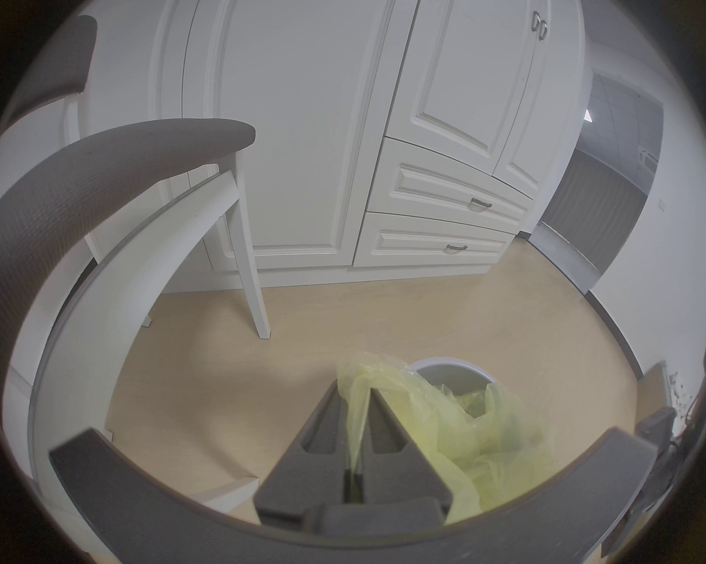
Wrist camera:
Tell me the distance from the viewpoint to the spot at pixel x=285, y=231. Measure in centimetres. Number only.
44.3
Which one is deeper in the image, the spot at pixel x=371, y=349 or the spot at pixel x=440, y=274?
spot at pixel x=440, y=274
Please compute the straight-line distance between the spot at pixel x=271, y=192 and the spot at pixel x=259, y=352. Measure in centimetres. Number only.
36.6
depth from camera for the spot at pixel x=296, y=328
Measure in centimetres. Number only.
48.4
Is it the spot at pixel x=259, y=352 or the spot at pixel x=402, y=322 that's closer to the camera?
spot at pixel x=259, y=352
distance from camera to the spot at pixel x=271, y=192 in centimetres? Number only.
36.7
